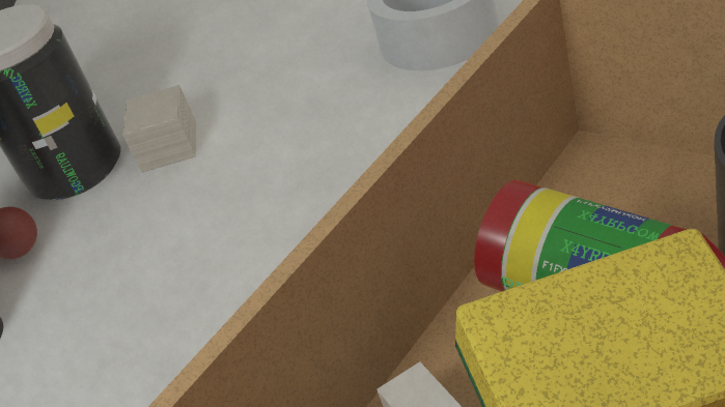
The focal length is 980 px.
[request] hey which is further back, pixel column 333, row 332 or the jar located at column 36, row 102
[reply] The farther one is the jar located at column 36, row 102.
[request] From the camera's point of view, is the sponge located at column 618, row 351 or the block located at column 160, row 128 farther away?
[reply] The block is farther.
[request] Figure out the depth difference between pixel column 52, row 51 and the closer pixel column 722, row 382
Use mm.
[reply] Pixel column 52, row 51 is 353 mm farther back.
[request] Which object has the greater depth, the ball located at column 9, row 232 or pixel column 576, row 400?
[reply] The ball located at column 9, row 232, by depth.
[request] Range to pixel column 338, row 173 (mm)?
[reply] About 719 mm from the camera.
